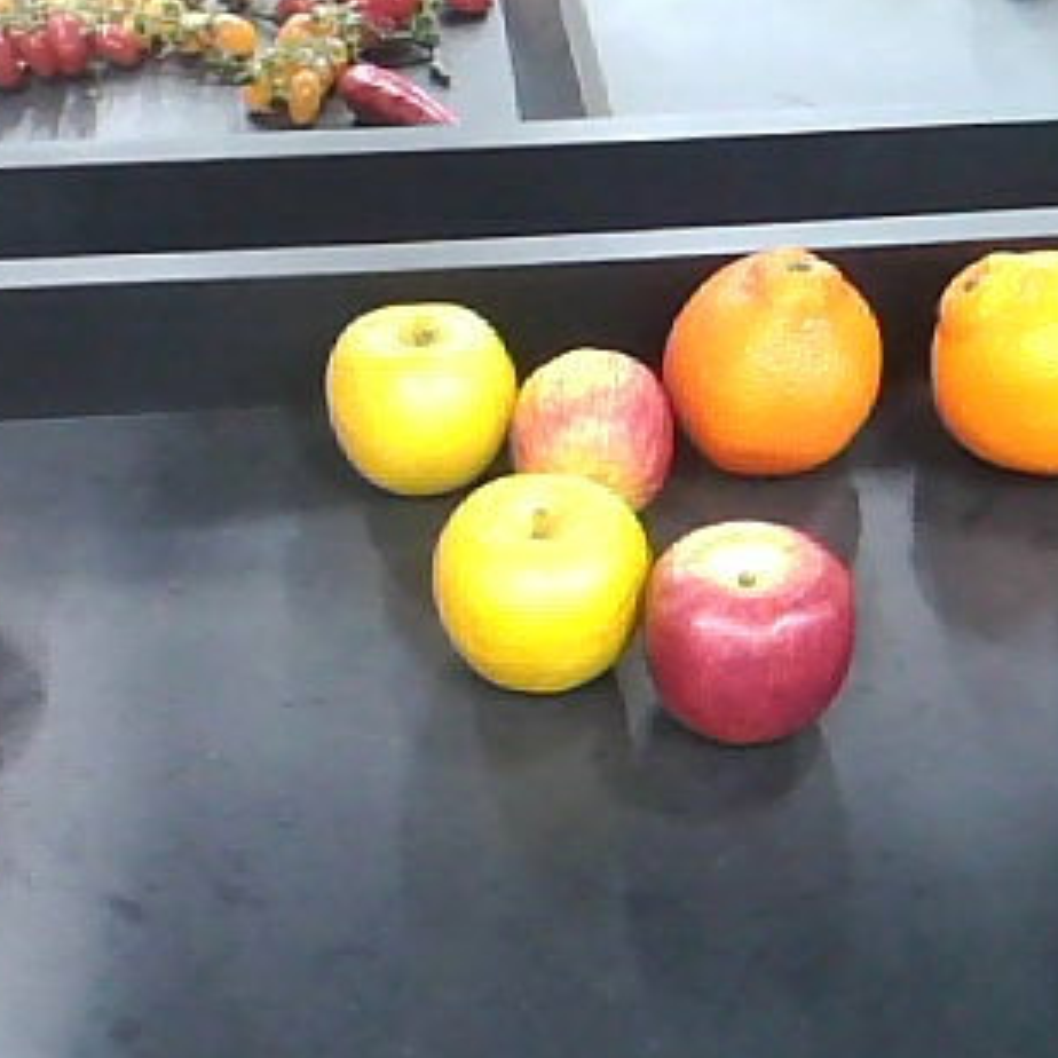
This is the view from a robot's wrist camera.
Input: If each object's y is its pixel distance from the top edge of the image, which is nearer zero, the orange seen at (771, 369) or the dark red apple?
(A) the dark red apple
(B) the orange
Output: (B) the orange
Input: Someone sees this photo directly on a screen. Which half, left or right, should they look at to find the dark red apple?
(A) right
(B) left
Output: (A) right
